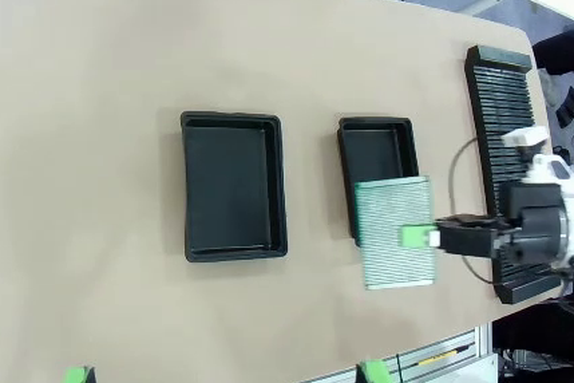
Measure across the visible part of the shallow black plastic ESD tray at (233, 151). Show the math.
Actual size ≈ 12.8 cm
Opposite edges: (187, 187), (283, 184)
Apparent size = √((283 − 187)² + (187 − 184)²) = 96 px
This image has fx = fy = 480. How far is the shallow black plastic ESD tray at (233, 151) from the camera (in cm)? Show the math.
Distance = focal length × actual size / apparent size = 480 × 12.8 / 96 = 64.0 cm
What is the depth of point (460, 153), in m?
0.79
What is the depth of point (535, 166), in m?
0.44
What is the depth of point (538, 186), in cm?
43.0
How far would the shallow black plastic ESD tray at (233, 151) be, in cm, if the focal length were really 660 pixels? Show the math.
Distance = focal length × actual size / apparent size = 660 × 12.8 / 96 = 88.0 cm
